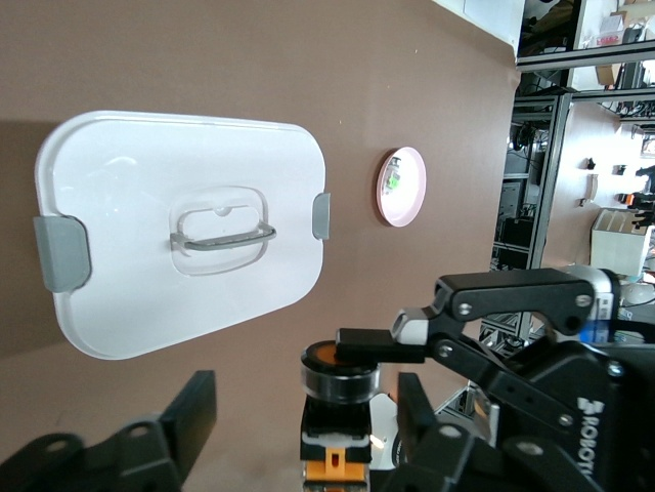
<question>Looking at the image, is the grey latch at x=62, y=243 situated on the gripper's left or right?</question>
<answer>Confirmed: left.</answer>
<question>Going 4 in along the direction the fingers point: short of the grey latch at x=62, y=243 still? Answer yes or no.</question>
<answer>Yes</answer>
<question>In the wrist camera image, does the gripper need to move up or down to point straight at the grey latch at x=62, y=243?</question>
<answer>Shift up, then it points at the grey latch at x=62, y=243.</answer>
